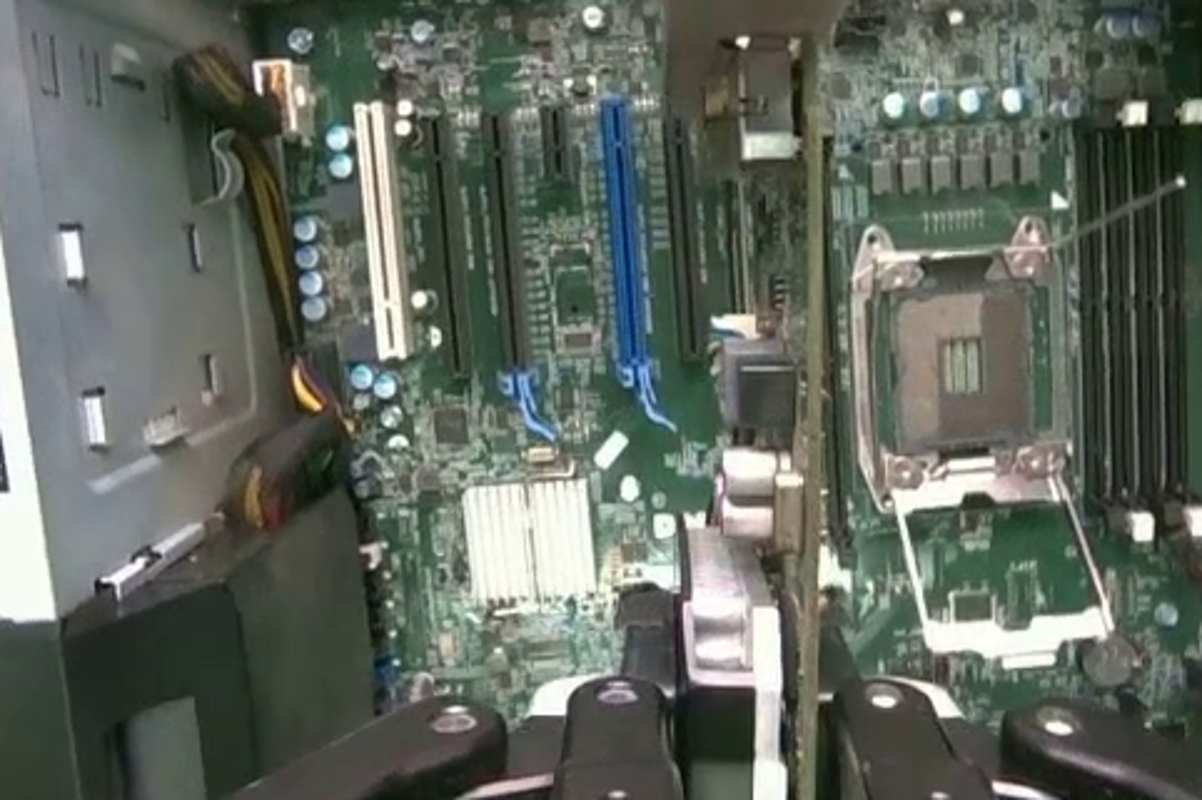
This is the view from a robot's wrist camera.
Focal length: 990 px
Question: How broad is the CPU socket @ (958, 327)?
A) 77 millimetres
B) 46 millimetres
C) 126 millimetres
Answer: A

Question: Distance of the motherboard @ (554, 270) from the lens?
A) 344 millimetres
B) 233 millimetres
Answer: A

